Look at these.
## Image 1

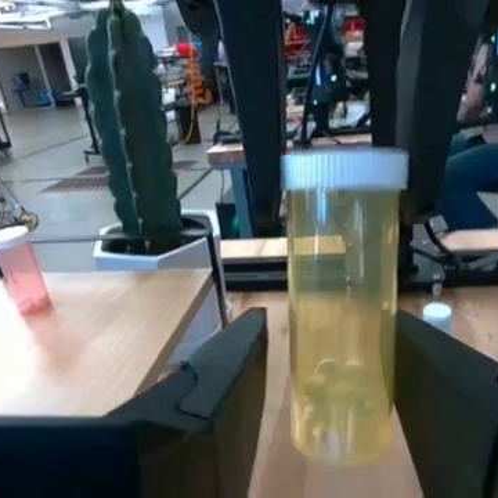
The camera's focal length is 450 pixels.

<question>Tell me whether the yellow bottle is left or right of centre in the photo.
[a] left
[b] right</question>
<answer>b</answer>
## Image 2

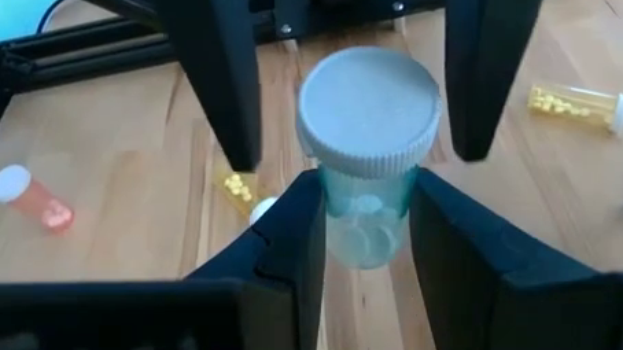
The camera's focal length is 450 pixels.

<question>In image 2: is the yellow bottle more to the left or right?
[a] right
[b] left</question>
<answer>a</answer>
